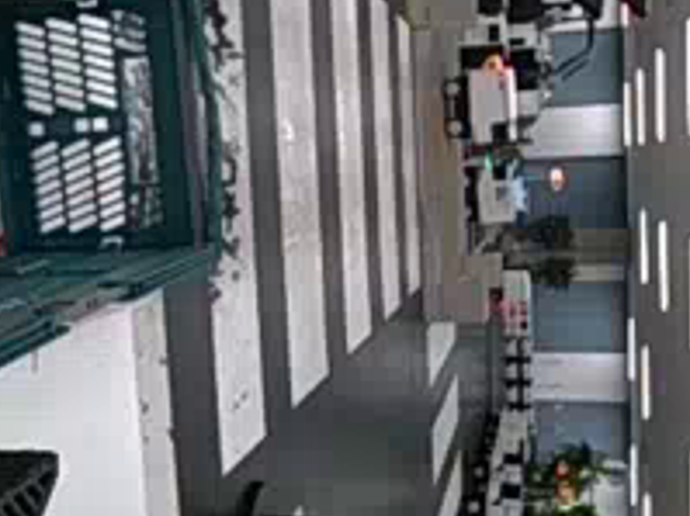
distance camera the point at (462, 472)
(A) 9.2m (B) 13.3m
(A) 9.2m
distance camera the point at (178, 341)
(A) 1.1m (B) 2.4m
(B) 2.4m
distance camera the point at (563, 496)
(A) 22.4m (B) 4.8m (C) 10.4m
(C) 10.4m
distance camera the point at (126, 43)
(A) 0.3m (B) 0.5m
(B) 0.5m
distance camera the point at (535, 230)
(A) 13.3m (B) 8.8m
(A) 13.3m
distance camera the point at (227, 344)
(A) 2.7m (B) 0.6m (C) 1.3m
(A) 2.7m
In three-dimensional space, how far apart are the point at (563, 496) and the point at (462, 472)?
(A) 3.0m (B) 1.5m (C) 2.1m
(C) 2.1m
